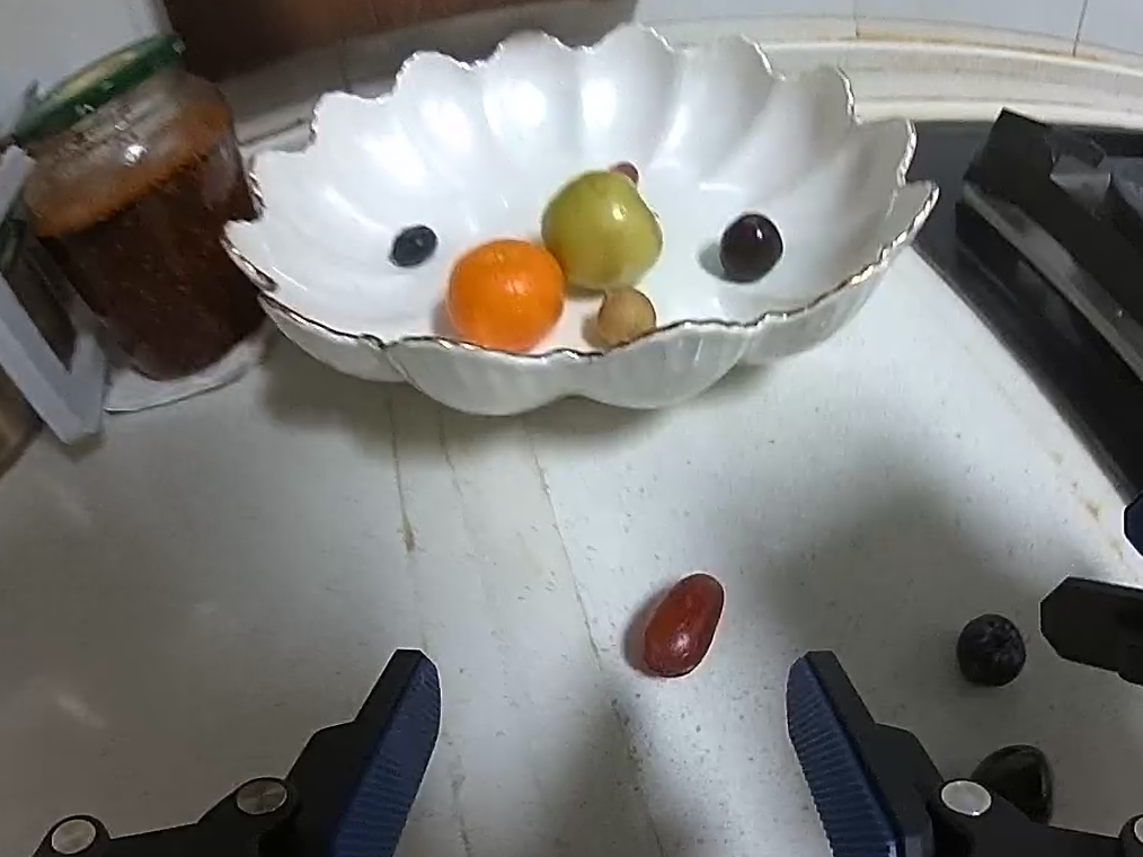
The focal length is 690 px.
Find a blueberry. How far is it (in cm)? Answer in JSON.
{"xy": [992, 652], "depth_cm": 17.2}
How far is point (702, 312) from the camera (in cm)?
26.8
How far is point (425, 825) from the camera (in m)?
0.17
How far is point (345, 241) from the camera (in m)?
0.28
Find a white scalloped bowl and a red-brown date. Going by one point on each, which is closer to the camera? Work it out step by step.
White scalloped bowl: pixel (466, 152), depth ≈ 33.6 cm
Red-brown date: pixel (679, 632), depth ≈ 18.4 cm
Compare the depths: 18.4 < 33.6
Closer: red-brown date
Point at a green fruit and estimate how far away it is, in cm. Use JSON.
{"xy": [604, 235], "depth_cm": 24.8}
